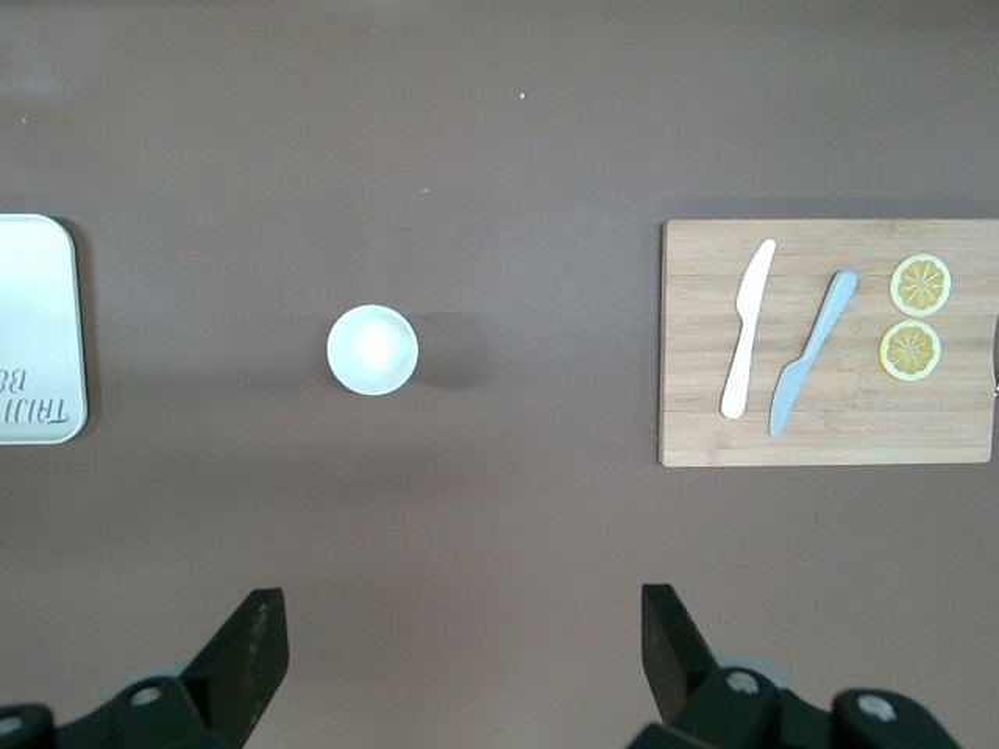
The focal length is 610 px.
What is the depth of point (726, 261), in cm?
56.9
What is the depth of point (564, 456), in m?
0.599
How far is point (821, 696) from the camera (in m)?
0.624
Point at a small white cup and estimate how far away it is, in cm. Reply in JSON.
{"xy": [372, 351], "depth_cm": 50.9}
